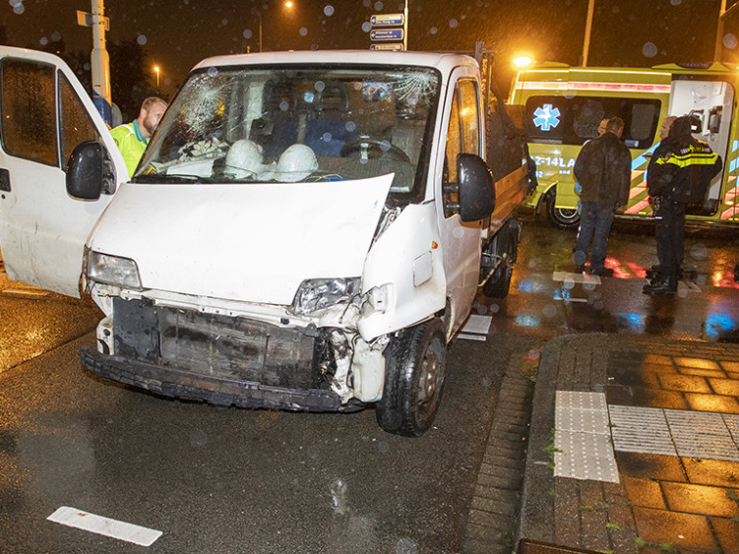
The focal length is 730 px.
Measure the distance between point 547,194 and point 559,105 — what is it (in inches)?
60.9

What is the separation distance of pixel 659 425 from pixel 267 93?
124 inches

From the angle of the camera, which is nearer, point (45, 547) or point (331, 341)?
point (45, 547)

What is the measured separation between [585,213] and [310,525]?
6.93 meters

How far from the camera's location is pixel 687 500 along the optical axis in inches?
138

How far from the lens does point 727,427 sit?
436 centimetres

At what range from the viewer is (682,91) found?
12.5m

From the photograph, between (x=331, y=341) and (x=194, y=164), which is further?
(x=194, y=164)

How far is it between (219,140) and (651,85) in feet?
32.8

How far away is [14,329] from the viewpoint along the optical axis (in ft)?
20.0

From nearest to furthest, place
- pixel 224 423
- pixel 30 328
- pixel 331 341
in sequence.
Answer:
1. pixel 331 341
2. pixel 224 423
3. pixel 30 328

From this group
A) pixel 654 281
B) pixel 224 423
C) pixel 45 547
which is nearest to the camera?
pixel 45 547

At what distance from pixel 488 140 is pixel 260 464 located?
3.54 m

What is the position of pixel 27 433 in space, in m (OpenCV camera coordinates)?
(-1.99, 0.91, 4.14)

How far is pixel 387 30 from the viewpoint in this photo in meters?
19.6

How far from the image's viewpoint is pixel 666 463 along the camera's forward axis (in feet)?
12.7

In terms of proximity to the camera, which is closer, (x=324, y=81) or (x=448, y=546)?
(x=448, y=546)

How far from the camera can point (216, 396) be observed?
3.59 metres

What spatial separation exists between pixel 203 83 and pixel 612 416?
3.41 meters

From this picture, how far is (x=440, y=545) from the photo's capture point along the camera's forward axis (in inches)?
129

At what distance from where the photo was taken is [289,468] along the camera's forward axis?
3910 millimetres

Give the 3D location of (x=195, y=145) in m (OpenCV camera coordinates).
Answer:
(-1.13, -0.85, 4.68)

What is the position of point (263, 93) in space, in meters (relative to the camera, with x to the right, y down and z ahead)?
(-0.70, -1.21, 4.79)
